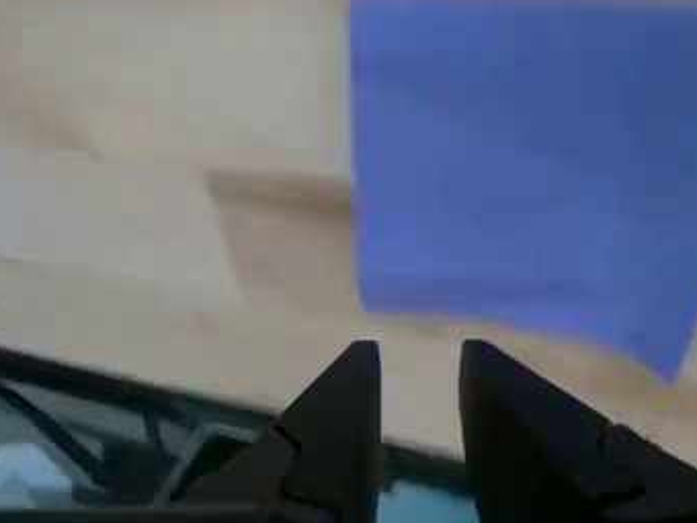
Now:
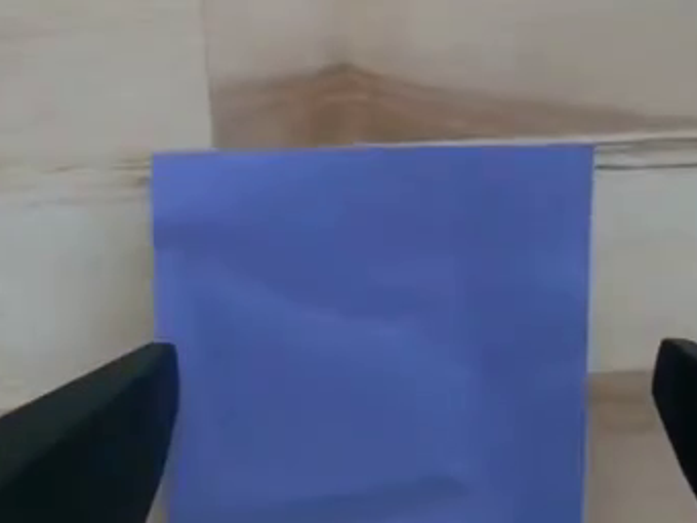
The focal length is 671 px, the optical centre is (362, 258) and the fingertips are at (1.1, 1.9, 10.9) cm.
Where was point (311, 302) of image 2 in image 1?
[477, 127]
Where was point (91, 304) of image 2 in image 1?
[308, 104]
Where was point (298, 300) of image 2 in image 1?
[466, 124]
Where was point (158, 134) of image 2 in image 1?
out of view
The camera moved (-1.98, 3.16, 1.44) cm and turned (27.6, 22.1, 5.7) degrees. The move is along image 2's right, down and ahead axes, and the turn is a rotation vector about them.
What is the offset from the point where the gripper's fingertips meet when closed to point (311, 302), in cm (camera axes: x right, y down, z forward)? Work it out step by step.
Match in image 1: (477, 127)
Lens distortion: small
Without the rotation = (477, 127) rotated by (-27.6, -22.1, -5.7) degrees = (212, 464)
Disparity in y = 464 - 302 = 162 px
Pixels from centre = 464 - 258 = 206 px
Depth = (focal length * move down - pixels from centre * move ahead) / disparity = (671 * 3.16 - 206 * 1.44) / 162 = (2120.36 - 296.64) / 162 = 1823.72 / 162 = 11.3 cm
Right of the camera = (x - centre x) * depth / focal length = (311 - 362) * 11.3 / 671 = -0.9 cm
Down from the camera = (y - centre y) * depth / focal length = (302 - 258) * 11.3 / 671 = 0.7 cm
From the fingertips = (right, down, depth) - fingertips = (-0.9, 0.7, 11.3) - (1.1, 1.9, 10.9) = (-2.0, -1.2, 0.4) cm
Would closing now pinch that exact spot? maybe
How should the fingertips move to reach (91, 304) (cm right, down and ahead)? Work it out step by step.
Match in image 1: (308, 104)
Lens distortion: small
Without the rotation = (308, 104) rotated by (-27.6, -22.1, -5.7) degrees = (17, 461)
Disparity in y = 461 - 304 = 157 px
Pixels from centre = 461 - 258 = 203 px
Depth = (focal length * move down - pixels from centre * move ahead) / disparity = (671 * 3.16 - 203 * 1.44) / 157 = (2120.36 - 292.32) / 157 = 1828.04 / 157 = 11.6 cm
Right of the camera = (x - centre x) * depth / focal length = (91 - 362) * 11.6 / 671 = -4.7 cm
Down from the camera = (y - centre y) * depth / focal length = (304 - 258) * 11.6 / 671 = 0.8 cm
From the fingertips = (right, down, depth) - fingertips = (-4.7, 0.8, 11.6) - (1.1, 1.9, 10.9) = (-5.8, -1.1, 0.7) cm
Would closing now pinch that exact spot? no
